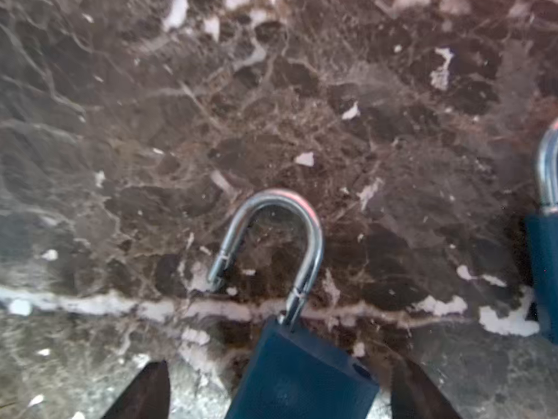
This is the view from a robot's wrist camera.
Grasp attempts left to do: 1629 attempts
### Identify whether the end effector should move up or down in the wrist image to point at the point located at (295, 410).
down

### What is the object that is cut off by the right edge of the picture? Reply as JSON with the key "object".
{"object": "padlock"}

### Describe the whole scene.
Two blue padlocks with silver metal shackles lie on a brown and grey marbled surface. The one near the bottom centre has its shackle open, while the other is only partly in view at the right edge. Dark, blurry gripper tips show along the bottom of the picture.

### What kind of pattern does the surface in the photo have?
It has a marbled, stone-like pattern of brown and grey with pale veins and scattered whitish patches.

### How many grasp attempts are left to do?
There are 1629 grasp attempts left to do.

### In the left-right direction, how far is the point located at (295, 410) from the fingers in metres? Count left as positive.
-0.007

